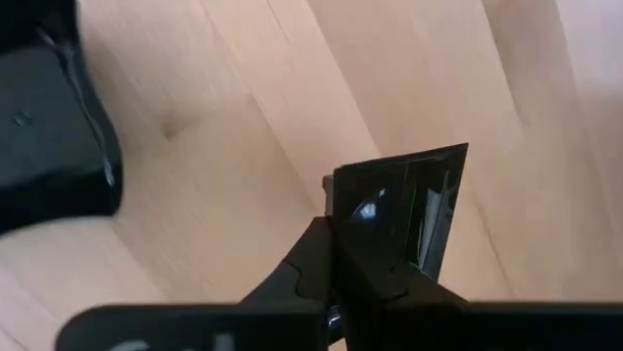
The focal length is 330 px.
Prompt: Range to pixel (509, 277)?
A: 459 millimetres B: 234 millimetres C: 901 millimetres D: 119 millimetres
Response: B

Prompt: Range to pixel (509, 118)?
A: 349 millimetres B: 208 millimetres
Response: B

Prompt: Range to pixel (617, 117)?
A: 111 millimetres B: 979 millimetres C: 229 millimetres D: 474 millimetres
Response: C

